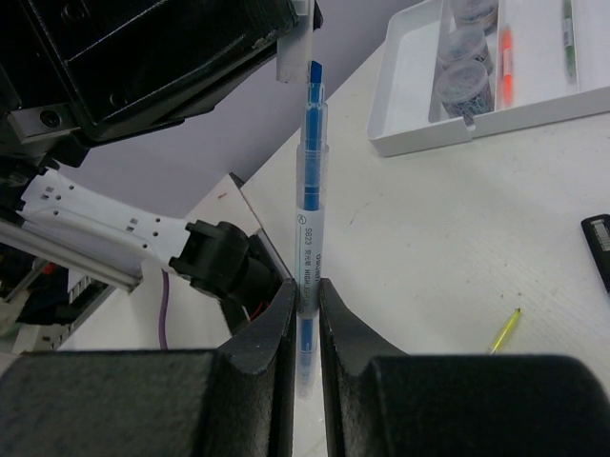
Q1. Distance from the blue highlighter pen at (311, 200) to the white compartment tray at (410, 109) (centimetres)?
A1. around 48.5 centimetres

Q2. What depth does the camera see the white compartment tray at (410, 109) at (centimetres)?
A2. around 55.3 centimetres

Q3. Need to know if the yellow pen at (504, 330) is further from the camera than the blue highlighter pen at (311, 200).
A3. yes

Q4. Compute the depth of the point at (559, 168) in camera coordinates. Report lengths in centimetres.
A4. around 39.2 centimetres

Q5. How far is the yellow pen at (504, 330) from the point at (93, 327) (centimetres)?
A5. around 77.5 centimetres

